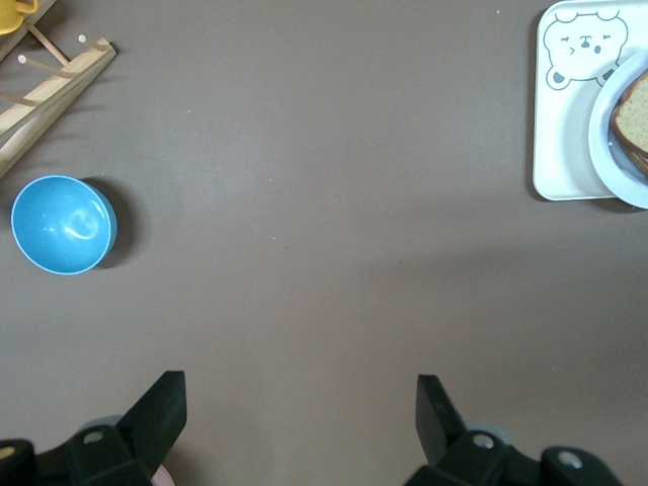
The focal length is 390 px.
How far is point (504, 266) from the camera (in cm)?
58.9
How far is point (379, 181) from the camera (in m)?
0.568
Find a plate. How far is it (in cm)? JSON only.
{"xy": [620, 174], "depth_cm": 55.0}
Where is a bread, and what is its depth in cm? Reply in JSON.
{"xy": [629, 120], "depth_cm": 50.8}
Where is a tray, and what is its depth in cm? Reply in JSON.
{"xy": [588, 37], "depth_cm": 53.8}
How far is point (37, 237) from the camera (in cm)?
54.8
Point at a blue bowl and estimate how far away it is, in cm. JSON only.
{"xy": [64, 222], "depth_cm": 56.0}
